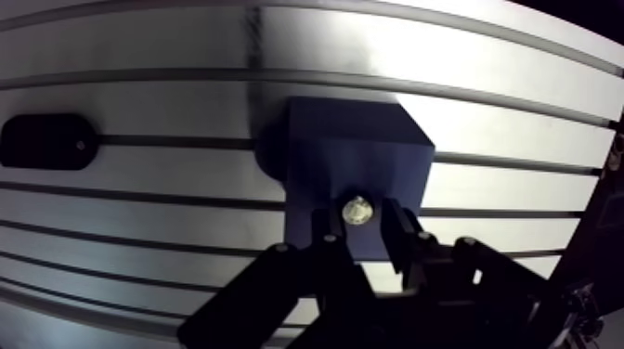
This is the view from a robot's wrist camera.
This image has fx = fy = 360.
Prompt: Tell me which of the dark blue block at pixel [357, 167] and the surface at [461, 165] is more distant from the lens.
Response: The surface at [461, 165].

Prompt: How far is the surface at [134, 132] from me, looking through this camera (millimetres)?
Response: 240mm.

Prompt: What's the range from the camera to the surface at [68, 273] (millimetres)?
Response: 317mm.

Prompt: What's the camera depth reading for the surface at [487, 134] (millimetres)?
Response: 241mm.

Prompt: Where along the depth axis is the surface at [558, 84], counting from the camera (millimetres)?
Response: 218mm.

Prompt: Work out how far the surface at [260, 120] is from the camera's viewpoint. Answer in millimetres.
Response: 237mm.

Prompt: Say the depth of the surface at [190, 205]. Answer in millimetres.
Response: 272mm.

